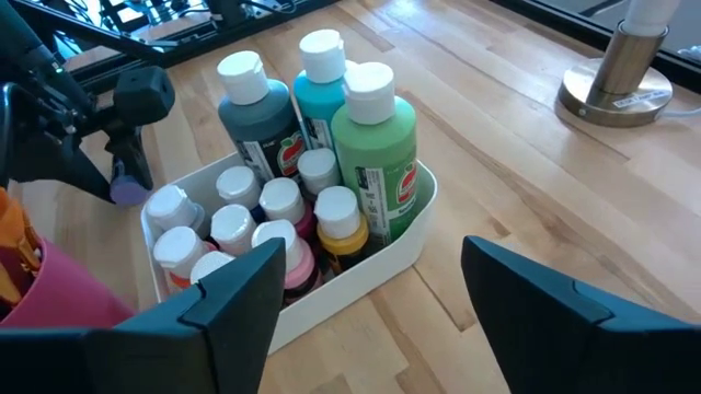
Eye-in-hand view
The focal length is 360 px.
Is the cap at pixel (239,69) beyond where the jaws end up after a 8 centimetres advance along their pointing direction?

Yes.

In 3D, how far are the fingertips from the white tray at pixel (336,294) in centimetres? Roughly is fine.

16

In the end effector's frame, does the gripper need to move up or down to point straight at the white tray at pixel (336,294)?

down

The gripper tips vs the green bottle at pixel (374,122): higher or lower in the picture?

Lower.

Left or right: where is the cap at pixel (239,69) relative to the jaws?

left

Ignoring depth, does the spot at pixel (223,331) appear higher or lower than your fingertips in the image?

Lower.

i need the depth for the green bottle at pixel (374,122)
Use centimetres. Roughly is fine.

19

